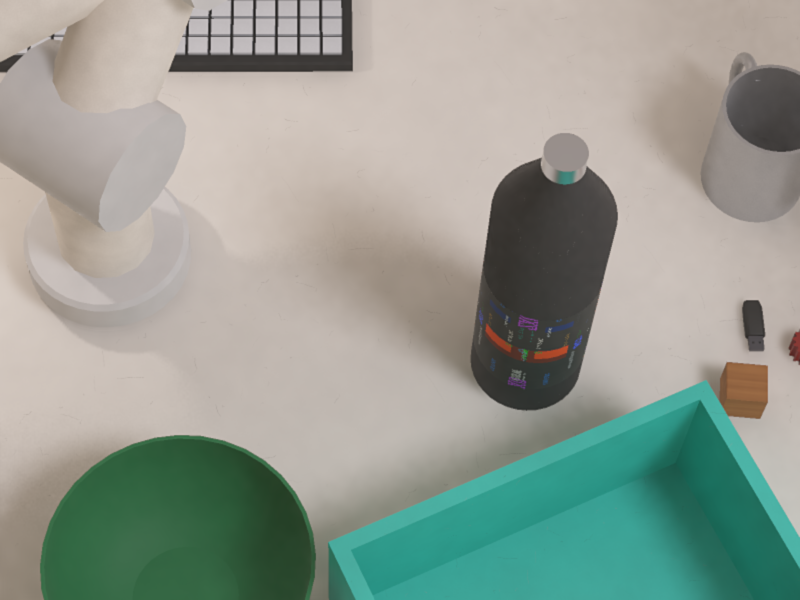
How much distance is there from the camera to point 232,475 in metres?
1.464

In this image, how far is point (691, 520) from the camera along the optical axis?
4.936 ft

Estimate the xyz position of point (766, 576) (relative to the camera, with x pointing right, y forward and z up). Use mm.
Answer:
(266, 1433, -201)

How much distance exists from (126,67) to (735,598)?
59.4 centimetres

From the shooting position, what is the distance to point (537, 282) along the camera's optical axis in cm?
136.2

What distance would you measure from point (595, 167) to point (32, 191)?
0.467 metres

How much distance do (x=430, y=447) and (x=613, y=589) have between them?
0.178m

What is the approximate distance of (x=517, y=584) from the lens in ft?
4.844

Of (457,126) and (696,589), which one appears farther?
(457,126)

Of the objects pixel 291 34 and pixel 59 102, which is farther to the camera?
pixel 291 34

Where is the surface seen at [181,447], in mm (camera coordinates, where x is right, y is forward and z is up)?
(-160, 1450, -108)

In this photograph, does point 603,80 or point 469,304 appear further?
point 603,80

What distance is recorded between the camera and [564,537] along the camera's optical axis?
1.495m

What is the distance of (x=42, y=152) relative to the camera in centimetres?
139.7

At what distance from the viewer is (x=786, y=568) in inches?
54.67

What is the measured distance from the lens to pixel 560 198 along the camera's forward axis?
130.9 cm

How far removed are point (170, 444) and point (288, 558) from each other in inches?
4.74
